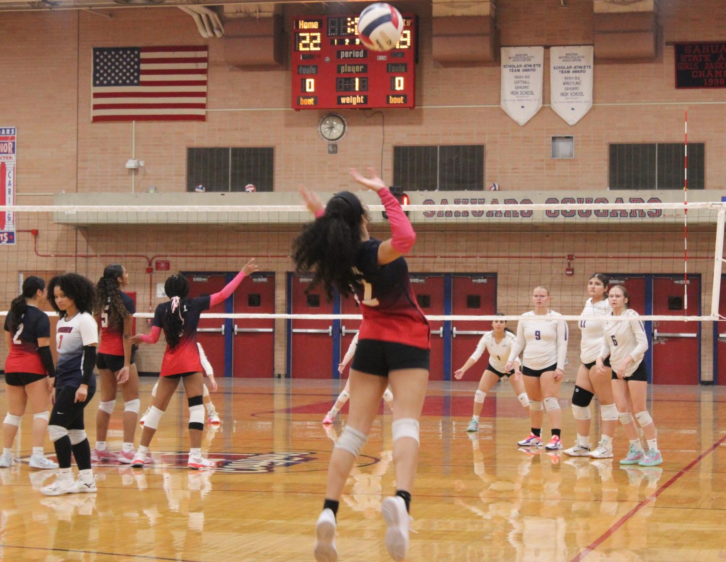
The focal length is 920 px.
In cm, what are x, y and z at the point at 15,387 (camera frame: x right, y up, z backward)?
(-317, -97, -843)

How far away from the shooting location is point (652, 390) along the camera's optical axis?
1830 centimetres

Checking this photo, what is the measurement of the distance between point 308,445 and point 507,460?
7.55ft

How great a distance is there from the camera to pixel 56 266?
2138cm

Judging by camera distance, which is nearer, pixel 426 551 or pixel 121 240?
pixel 426 551

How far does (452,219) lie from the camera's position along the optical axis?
19391 millimetres

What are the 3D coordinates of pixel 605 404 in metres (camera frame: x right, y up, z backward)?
(2.44, -1.25, -9.29)

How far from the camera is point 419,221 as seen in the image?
1952 cm

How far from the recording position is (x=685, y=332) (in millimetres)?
19750

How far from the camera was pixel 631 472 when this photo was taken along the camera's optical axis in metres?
8.48

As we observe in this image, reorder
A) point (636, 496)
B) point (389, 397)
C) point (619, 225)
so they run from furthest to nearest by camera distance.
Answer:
point (619, 225) > point (389, 397) > point (636, 496)

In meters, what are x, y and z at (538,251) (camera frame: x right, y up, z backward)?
(3.80, 0.65, -20.03)

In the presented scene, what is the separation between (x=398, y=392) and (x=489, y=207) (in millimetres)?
5974

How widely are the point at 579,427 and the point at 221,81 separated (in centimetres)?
1431

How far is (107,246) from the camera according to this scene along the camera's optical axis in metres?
21.4

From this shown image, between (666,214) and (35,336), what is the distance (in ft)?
45.1

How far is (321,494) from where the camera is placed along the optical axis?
7.31 m

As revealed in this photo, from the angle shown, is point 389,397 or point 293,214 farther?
point 293,214

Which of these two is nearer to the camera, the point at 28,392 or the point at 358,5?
the point at 28,392

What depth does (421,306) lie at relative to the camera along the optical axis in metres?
20.8

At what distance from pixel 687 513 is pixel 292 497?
2.92m

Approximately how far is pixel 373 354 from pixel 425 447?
5842 mm

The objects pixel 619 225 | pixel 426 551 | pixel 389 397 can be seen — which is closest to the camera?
pixel 426 551
